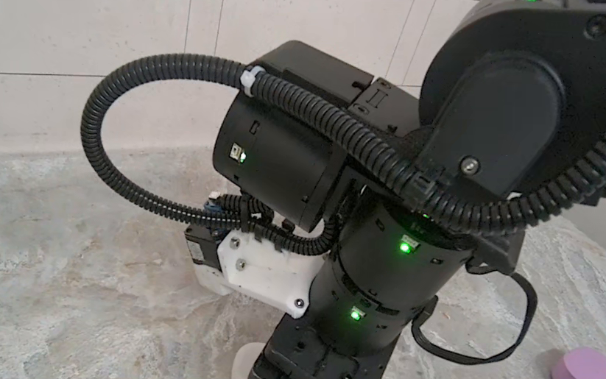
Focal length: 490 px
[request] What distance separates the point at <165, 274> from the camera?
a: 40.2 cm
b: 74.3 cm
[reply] a
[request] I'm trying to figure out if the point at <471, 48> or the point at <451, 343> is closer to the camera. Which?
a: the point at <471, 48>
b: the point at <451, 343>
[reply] a
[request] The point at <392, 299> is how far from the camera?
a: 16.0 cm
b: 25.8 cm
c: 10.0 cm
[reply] b
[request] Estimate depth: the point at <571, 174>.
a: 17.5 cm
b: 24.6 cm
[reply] a
